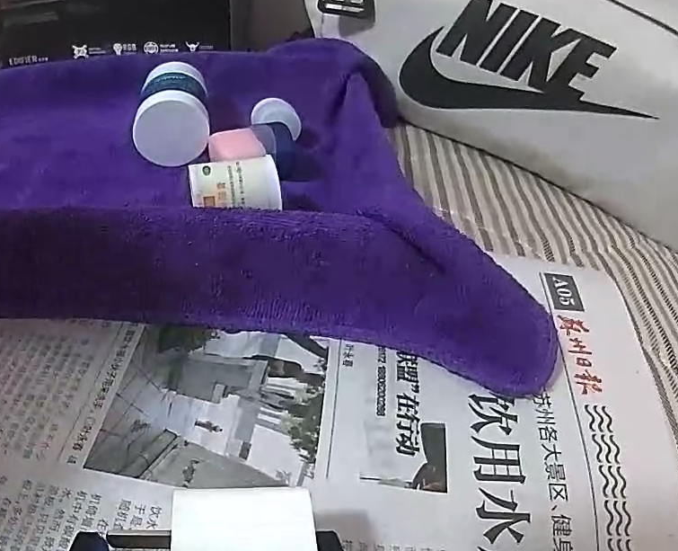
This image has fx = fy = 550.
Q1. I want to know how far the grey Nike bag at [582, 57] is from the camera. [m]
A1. I'd say 0.262 meters.

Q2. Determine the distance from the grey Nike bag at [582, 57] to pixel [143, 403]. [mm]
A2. It's about 271 millimeters.

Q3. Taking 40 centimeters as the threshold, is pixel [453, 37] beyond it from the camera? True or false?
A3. false

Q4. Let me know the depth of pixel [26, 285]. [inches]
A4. Estimated at 6.4 inches.

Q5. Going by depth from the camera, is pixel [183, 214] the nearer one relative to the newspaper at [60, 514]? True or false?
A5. false

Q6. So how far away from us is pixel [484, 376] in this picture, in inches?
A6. About 6.5 inches.

